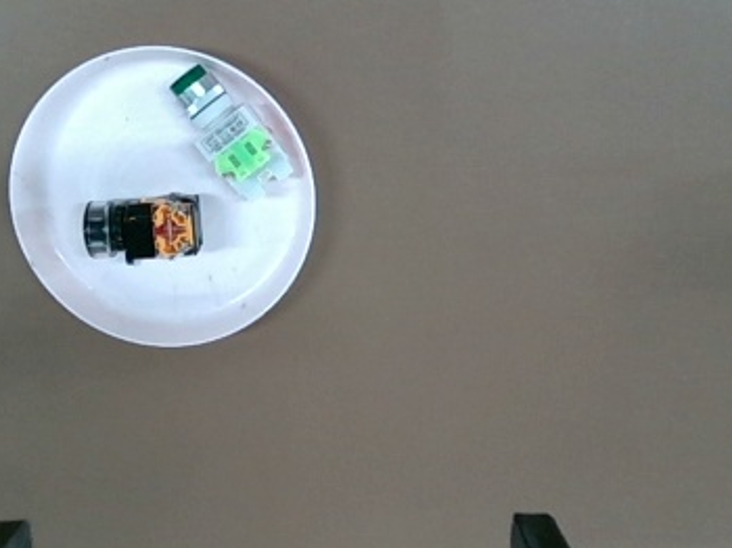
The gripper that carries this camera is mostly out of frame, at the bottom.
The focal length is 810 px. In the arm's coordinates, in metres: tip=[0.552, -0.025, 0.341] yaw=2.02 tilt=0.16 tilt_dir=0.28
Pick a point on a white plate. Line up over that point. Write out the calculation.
White plate: at (109, 134)
Spot straight below the gripper: (327, 188)
Gap right in the image ≈ -0.133 m
Gap up in the image ≈ 0.035 m
Image right, in the arm's axes = (cos(yaw), sin(yaw)) = (cos(2.02), sin(2.02)) = (-0.434, 0.901)
Image up, in the arm's axes = (-sin(yaw), cos(yaw)) = (-0.901, -0.434)
Move = gap right * image right + gap up * image up = -0.133 * (-0.434, 0.901) + 0.035 * (-0.901, -0.434) = (0.026, -0.135) m
Goal = tip + move = (0.552, -0.025) + (0.026, -0.135) = (0.578, -0.160) m
Distance to move = sqrt(0.026^2 + (-0.135)^2) = 0.137 m
Lined up before the move (within 0.02 m)? 0.137 >= 0.02, so no
